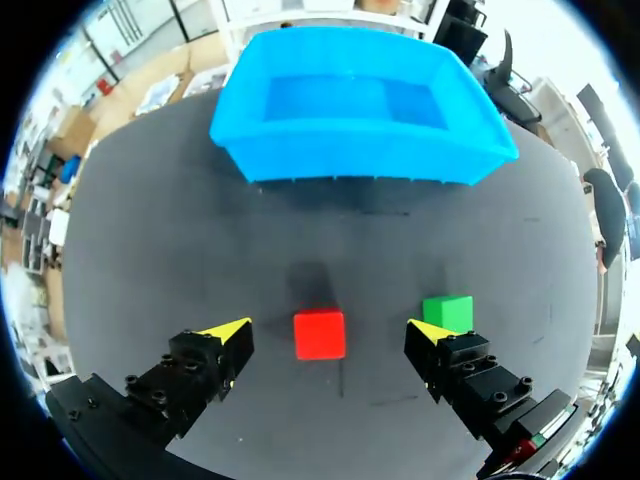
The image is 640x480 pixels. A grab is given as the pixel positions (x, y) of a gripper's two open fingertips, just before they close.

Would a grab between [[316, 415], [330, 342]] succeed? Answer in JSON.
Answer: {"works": false, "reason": "finger_hits_object"}

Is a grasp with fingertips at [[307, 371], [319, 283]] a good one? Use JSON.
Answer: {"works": true}

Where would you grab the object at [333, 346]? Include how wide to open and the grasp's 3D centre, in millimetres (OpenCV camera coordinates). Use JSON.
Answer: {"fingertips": [[282, 329], [355, 328]], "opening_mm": 52, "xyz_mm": [-7, 60, 140]}

